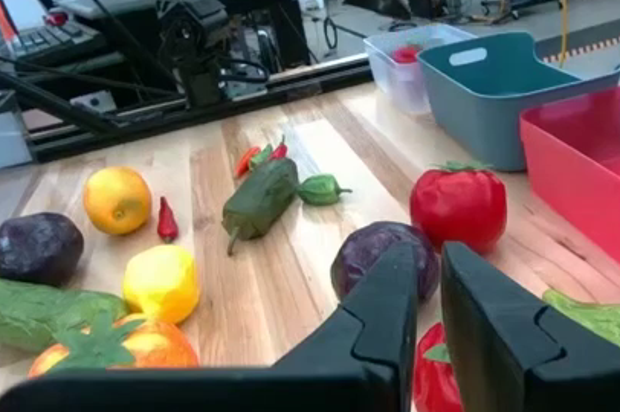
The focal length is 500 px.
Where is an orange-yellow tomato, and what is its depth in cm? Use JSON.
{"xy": [158, 345], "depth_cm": 24.3}
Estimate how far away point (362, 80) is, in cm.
77.1
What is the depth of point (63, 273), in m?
0.386
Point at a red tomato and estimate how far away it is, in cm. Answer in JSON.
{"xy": [457, 203], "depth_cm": 32.3}
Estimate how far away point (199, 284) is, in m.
0.372
